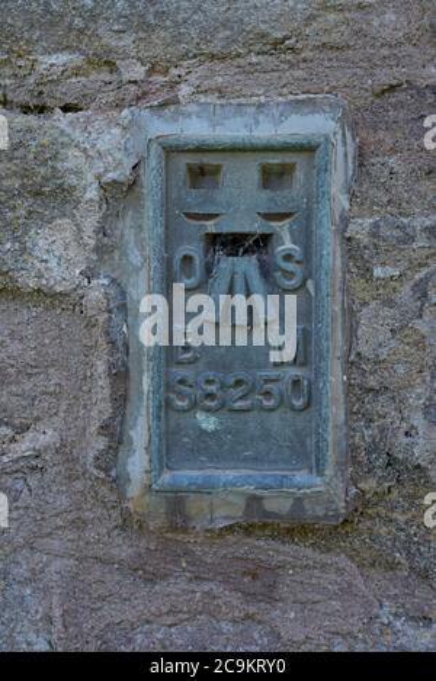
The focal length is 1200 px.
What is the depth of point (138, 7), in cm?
59.3
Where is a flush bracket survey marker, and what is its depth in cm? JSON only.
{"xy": [263, 249], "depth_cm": 59.8}
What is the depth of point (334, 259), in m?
0.592
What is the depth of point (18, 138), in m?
0.603
